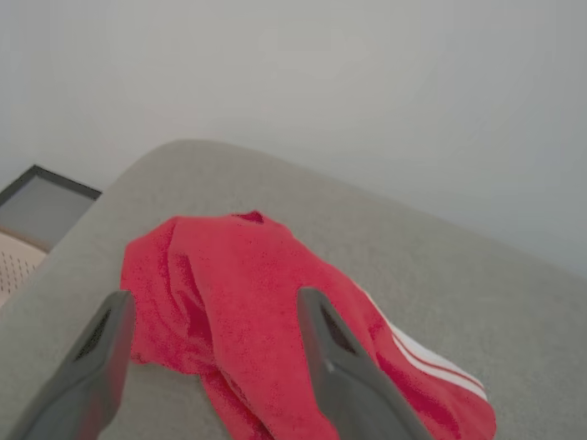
Q: I want to know how far the spot at pixel column 534, row 327 is from the camera.
Options: 139 centimetres | 20 centimetres | 72 centimetres | 38 centimetres
A: 38 centimetres
Q: I want to know how far the spot at pixel column 103, row 56 is from the camera.
Options: 59 centimetres | 28 centimetres | 14 centimetres
A: 59 centimetres
Q: I want to know how far the spot at pixel column 381, row 18 is from the camera.
Options: 29 centimetres | 49 centimetres | 17 centimetres | 81 centimetres
A: 49 centimetres
Q: I want to know how far the spot at pixel column 378, row 419 is from the camera.
Options: 13 centimetres | 7 centimetres
A: 7 centimetres
Q: I want to know how far the spot at pixel column 62, row 187 is from the camera.
Options: 80 centimetres | 11 centimetres | 21 centimetres | 41 centimetres
A: 80 centimetres
Q: I want to know how far the spot at pixel column 411, row 62 is from the camera.
Options: 11 centimetres | 24 centimetres | 51 centimetres
A: 51 centimetres
